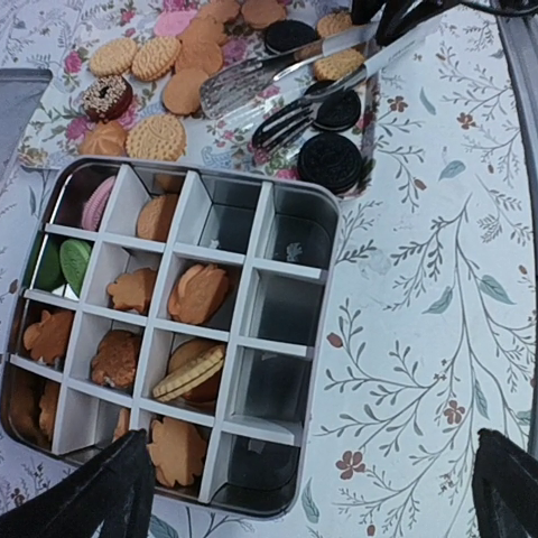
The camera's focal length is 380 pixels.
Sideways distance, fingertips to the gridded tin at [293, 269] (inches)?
My estimate is 0.4 inches to the left.
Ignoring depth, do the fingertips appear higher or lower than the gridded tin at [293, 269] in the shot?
The fingertips are lower in the shot.
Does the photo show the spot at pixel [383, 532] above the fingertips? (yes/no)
No.
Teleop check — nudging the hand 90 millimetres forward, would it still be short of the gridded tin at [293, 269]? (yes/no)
yes
